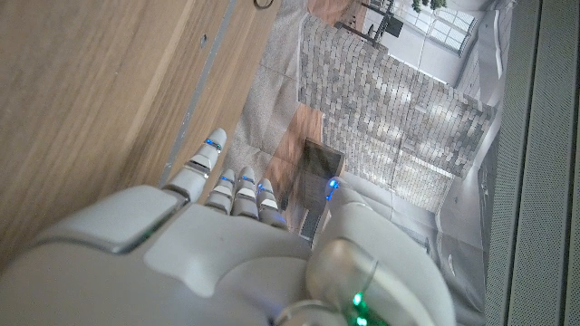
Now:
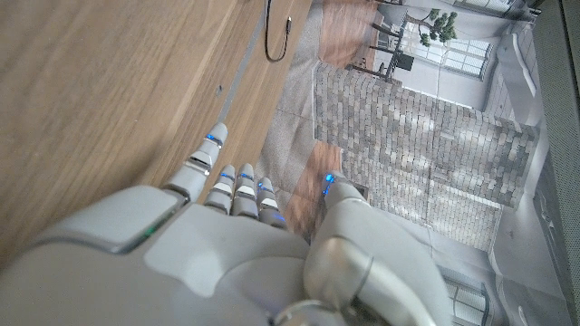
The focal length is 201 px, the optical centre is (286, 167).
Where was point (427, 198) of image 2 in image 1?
[394, 166]
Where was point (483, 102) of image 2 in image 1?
[457, 79]
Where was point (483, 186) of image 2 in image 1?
[442, 158]
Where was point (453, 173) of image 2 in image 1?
[420, 145]
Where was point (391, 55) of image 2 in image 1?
[381, 17]
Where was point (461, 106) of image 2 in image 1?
[438, 81]
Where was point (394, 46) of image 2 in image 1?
[386, 7]
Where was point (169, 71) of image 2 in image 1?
[151, 15]
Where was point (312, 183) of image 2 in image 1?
[292, 146]
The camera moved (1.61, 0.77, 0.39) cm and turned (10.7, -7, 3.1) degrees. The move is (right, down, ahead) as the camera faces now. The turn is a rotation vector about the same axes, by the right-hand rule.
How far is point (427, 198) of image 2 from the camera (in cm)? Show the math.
In image 1: (394, 166)
Lens distortion: small
Without the rotation = (394, 166) rotated by (-10.7, 7, -3.1) degrees = (431, 198)
Disparity in x = 431 - 427 = 4 px, too small to triangulate
Depth by eye ~ 55.2 cm
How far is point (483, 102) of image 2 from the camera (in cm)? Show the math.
In image 1: (457, 79)
Lens distortion: small, but non-square pixels can throw off triangulation
Depth by eye ~ 66.2 cm
